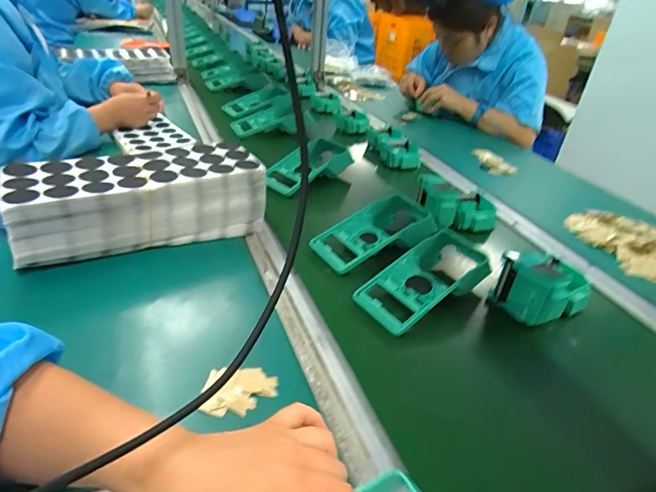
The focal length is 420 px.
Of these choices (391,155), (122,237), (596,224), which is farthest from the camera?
(391,155)

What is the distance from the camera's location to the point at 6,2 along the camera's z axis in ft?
2.185

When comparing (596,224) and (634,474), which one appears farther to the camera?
(596,224)

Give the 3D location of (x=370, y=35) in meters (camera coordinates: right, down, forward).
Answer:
(0.216, -1.068, 2.097)

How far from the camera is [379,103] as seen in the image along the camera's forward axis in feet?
4.391

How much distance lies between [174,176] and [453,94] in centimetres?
89.9

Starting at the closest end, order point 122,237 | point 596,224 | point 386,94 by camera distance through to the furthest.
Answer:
point 122,237 → point 596,224 → point 386,94

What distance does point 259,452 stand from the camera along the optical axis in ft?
0.872

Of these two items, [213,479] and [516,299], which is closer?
[213,479]

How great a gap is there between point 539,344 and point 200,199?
1.514 feet

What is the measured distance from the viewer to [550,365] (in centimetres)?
46.4

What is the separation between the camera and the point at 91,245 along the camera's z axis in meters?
0.525

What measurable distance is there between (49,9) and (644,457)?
2.630 meters

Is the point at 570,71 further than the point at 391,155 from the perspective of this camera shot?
Yes

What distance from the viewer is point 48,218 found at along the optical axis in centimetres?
48.6

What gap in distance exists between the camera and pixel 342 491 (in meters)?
0.266

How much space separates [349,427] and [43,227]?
0.407 meters

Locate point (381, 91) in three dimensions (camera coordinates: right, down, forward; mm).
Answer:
(193, -552, 1480)

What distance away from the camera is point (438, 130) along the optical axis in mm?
1165

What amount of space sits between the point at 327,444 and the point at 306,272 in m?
0.309

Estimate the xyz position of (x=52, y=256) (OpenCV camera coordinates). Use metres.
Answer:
(-0.326, 0.012, 0.506)

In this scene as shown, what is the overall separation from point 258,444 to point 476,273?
36.1 cm

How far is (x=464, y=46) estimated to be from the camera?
1135mm
